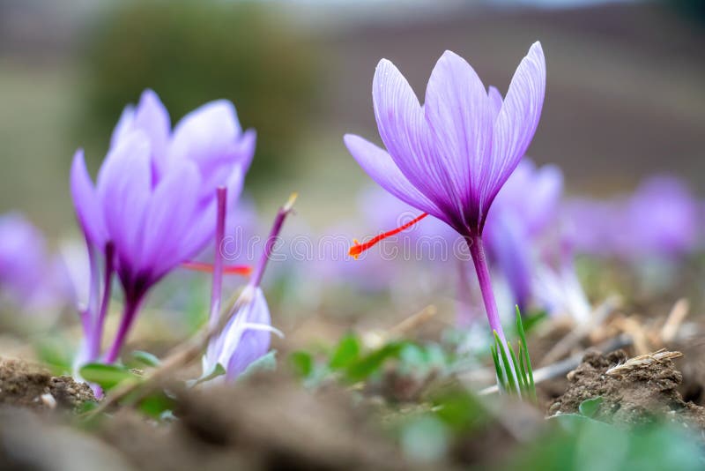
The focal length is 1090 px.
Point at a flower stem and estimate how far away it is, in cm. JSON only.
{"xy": [218, 256], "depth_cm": 29.4}
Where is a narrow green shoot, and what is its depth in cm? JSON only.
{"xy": [517, 366], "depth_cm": 25.7}
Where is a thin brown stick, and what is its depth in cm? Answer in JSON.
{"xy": [568, 362], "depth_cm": 33.0}
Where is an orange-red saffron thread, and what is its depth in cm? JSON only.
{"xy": [381, 237], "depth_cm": 28.4}
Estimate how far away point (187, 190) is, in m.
0.31
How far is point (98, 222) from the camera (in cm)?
31.5
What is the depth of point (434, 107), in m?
0.27
